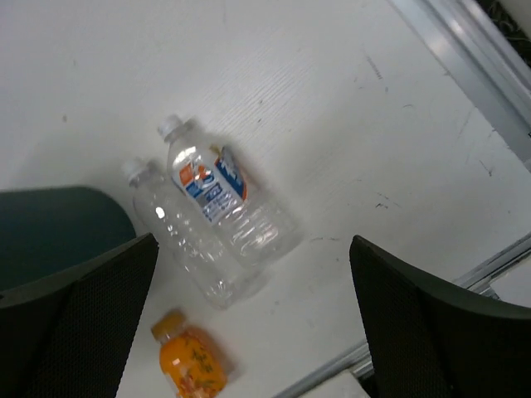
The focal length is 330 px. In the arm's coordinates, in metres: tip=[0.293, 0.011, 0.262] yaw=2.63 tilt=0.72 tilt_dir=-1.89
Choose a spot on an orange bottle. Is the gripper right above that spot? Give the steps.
Orange bottle: at (191, 356)
Going straight down, the gripper lands at: (296, 180)
Error right in the image: about -0.123 m
Error up in the image: about -0.222 m
Image right, in the arm's axes = (cos(yaw), sin(yaw)) = (cos(2.63), sin(2.63)) = (-0.872, 0.490)
Image up, in the arm's axes = (-sin(yaw), cos(yaw)) = (-0.490, -0.872)
Move = error right * image right + error up * image up = -0.123 * (-0.872, 0.490) + (-0.222) * (-0.490, -0.872) = (0.216, 0.133) m
Target = tip + move = (0.293, 0.011) + (0.216, 0.133) = (0.509, 0.144) m
Distance to move = sqrt(0.216^2 + 0.133^2) = 0.254 m
Lined up (within 0.02 m)? 0.254 >= 0.02, so no
